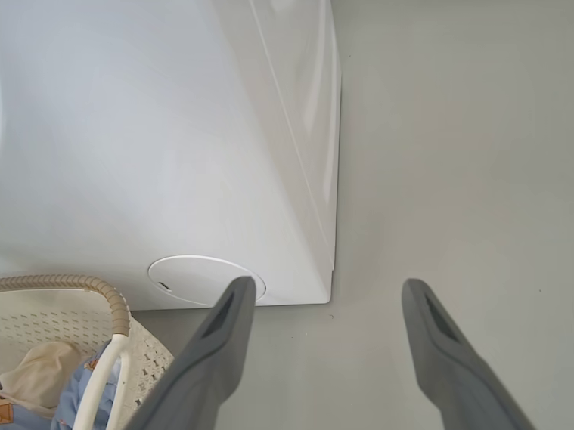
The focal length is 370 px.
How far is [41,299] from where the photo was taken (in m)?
0.357

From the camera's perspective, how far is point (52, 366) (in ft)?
1.263

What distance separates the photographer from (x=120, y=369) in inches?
10.77

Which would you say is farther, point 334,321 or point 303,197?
point 334,321

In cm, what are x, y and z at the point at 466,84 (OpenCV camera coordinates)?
(26.5, -19.2, 54.0)

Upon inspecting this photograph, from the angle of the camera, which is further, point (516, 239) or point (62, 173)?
point (516, 239)

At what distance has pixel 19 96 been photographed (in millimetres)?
202

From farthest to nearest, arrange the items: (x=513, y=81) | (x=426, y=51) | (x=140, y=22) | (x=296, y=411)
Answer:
(x=426, y=51)
(x=513, y=81)
(x=296, y=411)
(x=140, y=22)

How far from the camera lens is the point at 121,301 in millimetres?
296

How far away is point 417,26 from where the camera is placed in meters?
0.673

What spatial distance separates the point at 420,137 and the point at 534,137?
0.452 ft

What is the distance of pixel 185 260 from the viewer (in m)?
0.323

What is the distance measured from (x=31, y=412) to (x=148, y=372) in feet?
0.439

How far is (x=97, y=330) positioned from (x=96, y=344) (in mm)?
38

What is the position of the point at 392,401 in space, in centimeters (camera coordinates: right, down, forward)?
(9.2, 16.2, 31.6)

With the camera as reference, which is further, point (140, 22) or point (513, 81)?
point (513, 81)

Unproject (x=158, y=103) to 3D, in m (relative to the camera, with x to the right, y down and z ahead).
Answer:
(-0.063, -0.055, 0.196)

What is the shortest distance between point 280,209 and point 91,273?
0.691 feet

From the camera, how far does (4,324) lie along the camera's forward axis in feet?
1.285

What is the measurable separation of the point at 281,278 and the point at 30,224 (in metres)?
0.200

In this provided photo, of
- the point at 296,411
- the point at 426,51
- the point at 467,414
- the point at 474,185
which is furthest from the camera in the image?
the point at 426,51

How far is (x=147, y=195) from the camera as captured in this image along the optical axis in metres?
0.257

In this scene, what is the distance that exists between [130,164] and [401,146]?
366mm
